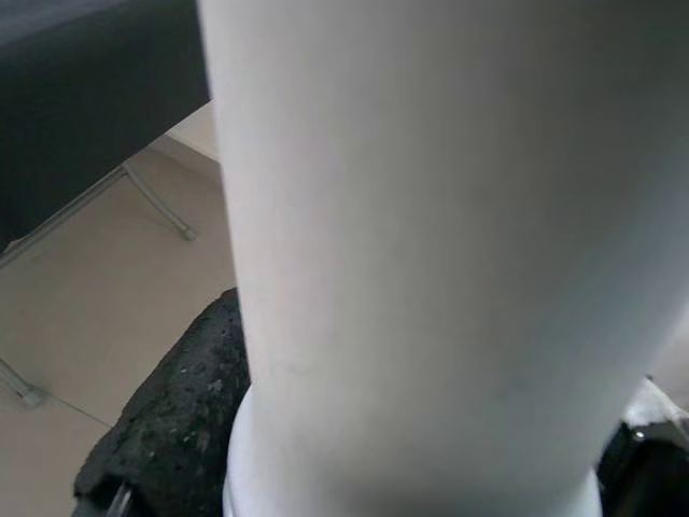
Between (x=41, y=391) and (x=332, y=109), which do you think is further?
(x=41, y=391)

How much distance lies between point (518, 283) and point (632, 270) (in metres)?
0.01

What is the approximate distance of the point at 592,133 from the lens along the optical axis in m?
0.04

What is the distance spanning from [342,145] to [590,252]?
28 millimetres

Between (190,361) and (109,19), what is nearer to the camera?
(190,361)

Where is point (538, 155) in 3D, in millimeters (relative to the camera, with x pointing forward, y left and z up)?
(43, -19, 10)

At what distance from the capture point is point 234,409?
6.3cm

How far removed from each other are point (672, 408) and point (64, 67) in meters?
0.33

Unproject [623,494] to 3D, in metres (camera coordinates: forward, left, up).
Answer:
(0.064, -0.040, -0.034)

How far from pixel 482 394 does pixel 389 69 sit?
0.04m

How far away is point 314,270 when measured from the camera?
51 mm

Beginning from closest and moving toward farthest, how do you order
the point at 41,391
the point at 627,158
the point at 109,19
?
the point at 627,158 < the point at 109,19 < the point at 41,391

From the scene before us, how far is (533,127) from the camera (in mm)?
42

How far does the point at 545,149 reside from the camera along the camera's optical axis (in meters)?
0.04

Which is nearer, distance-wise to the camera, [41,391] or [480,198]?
[480,198]

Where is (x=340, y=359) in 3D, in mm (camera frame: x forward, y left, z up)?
(52, 1, -12)

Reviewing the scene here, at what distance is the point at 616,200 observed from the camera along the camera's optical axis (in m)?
0.04

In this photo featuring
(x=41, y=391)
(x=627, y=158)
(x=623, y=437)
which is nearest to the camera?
(x=627, y=158)

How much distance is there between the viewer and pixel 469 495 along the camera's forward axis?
60 mm

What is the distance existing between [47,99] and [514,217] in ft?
1.01

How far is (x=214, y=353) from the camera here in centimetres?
6.7

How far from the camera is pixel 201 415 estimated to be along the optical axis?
6.0 cm
